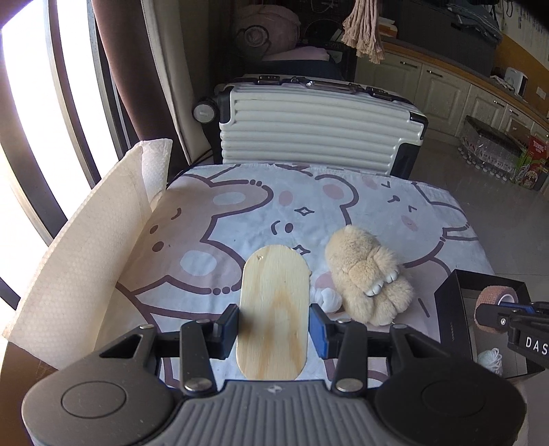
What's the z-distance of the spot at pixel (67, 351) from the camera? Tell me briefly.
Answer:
The spot at pixel (67, 351) sits 9.7 inches from the camera.
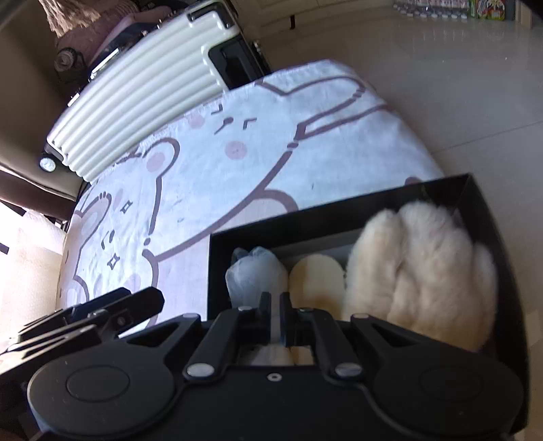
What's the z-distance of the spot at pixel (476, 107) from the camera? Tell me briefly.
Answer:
The spot at pixel (476, 107) sits 15.9 inches from the camera.
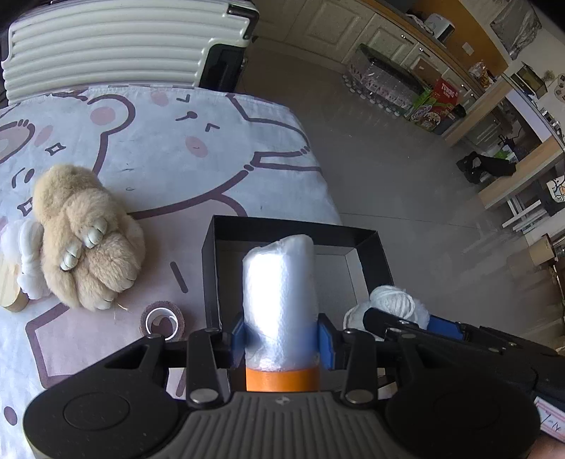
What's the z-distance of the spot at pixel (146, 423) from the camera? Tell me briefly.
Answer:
The spot at pixel (146, 423) sits 1.8 inches from the camera.
